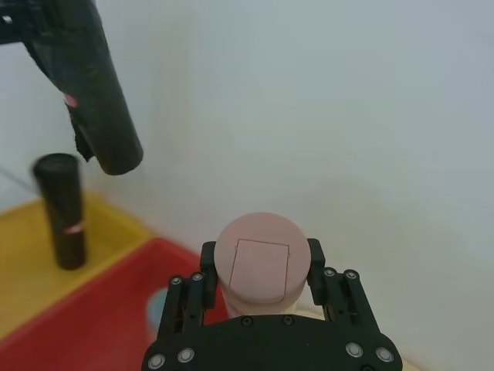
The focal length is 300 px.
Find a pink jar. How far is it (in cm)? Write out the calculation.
Location: (262, 270)
Edge pixels: (215, 267), (310, 259)
Apparent size = sqrt((310 - 215)^2 + (267 - 259)^2) = 95 px
Actual size: about 4.8 cm
Depth = focal length * actual size / apparent size = 300 * 4.8 / 95 = 15.2 cm
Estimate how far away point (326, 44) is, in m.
0.257
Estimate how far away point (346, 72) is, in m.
0.257
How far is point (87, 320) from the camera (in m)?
0.348
